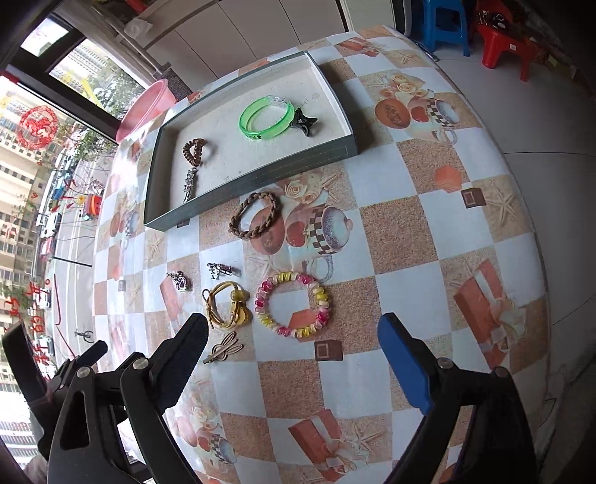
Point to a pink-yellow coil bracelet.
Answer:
(292,308)

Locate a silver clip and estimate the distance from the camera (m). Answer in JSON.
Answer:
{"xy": [190, 184], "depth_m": 0.289}

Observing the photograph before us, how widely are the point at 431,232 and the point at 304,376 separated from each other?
0.593 ft

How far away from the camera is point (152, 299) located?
287 millimetres

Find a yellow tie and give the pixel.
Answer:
(228, 305)

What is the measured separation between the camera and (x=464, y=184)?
0.175 metres

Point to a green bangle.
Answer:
(265, 118)

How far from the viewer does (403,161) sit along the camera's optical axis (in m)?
0.204

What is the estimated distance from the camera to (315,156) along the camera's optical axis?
216 millimetres

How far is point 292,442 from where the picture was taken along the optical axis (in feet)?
0.599

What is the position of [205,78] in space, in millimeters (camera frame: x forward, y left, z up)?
(1095, 573, 1159)

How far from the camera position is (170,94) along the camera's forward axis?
76.7 centimetres

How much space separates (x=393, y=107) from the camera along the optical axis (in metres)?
0.217

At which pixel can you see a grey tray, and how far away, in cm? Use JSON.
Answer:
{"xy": [257, 174], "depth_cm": 22.9}

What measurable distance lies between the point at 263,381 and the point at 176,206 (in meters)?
0.262

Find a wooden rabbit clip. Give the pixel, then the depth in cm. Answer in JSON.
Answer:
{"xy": [223, 349], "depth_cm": 22.9}

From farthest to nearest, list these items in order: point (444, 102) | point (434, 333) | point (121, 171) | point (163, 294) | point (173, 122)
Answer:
point (121, 171) → point (173, 122) → point (163, 294) → point (444, 102) → point (434, 333)

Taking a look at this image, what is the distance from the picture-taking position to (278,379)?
0.205 meters

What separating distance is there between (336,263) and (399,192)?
0.310 feet

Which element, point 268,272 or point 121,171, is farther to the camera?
point 121,171

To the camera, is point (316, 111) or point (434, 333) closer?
point (434, 333)

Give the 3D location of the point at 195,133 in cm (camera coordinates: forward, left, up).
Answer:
(32.7, 16.5, 20.6)

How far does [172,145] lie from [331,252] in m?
0.352
